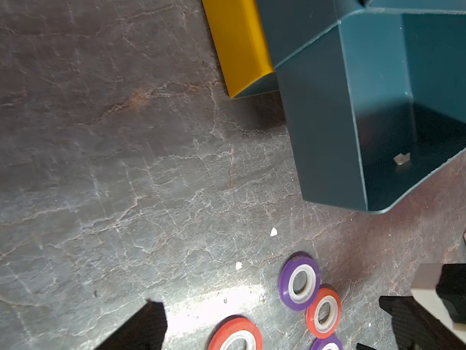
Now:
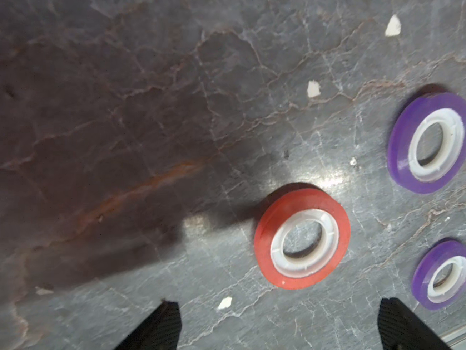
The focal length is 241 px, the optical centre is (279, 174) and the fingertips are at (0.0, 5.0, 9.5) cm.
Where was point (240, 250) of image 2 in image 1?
out of view
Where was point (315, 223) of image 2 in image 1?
[242, 339]
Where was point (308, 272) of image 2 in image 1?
out of view
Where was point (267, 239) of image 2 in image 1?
out of view
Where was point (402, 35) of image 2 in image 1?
[278, 234]
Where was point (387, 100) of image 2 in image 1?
[275, 263]
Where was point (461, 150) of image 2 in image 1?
[316, 282]
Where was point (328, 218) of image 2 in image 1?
[249, 334]
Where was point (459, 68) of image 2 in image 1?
[308, 242]
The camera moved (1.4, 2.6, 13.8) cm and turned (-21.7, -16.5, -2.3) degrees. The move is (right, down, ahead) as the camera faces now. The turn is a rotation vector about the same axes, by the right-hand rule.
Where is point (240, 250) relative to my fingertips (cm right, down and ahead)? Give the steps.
Match in image 1: out of view, so can't triangulate
Estimated depth ≈ 12.7 cm
Right of the camera ≈ -2.1 cm
Down from the camera ≈ 3.7 cm
From the fingertips = (right, down, depth) − fingertips = (-2.1, 3.7, 12.7) − (0.0, 5.0, 9.5) = (-2.1, -1.3, 3.2) cm
If I closed now, would that point be between the fingertips? no
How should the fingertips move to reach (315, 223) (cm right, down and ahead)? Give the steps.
Match in image 1: (242, 339)
Lens distortion: small
Without the rotation = (242, 339) rotated by (21.7, 16.5, 2.3) degrees = (309, 228)
Disparity in x = 309 − 315 = -6 px, too small to triangulate
Estimated depth ≈ 13.7 cm
Right of the camera ≈ 2.0 cm
Down from the camera ≈ 2.6 cm
From the fingertips = (right, down, depth) − fingertips = (2.0, 2.6, 13.7) − (0.0, 5.0, 9.5) = (2.0, -2.4, 4.2) cm
If I closed now, would that point be between the fingertips? no
